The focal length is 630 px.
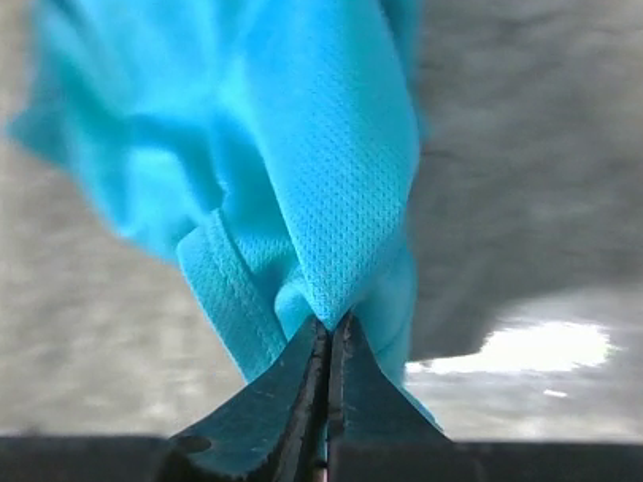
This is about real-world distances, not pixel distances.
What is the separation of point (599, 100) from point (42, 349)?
380 millimetres

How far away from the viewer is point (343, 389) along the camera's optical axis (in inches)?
3.82

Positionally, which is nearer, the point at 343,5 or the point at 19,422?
the point at 343,5

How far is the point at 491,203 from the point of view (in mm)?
243

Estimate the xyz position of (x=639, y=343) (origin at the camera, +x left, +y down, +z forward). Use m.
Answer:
(-0.114, 0.037, 0.217)

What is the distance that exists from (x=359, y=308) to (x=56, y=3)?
27.5cm

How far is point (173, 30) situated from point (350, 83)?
0.137m

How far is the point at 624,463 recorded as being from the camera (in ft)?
0.105

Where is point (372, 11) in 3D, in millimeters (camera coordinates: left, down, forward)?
(-13, -59, 161)

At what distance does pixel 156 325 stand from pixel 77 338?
0.254ft

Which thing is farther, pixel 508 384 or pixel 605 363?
pixel 508 384

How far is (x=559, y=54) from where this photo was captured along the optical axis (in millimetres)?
223

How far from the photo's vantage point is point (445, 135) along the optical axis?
0.251 m

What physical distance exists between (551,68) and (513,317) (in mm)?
96

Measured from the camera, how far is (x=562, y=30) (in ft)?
0.726

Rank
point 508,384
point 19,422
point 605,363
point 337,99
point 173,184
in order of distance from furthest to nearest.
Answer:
point 19,422 > point 173,184 > point 508,384 > point 605,363 > point 337,99

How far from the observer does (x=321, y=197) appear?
0.469 ft

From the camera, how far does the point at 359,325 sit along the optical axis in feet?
0.454

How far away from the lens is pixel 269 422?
0.084 meters

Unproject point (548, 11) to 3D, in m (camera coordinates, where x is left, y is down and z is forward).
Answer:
(-0.083, -0.083, 0.223)

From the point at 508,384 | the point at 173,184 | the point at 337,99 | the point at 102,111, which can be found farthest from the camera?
the point at 102,111
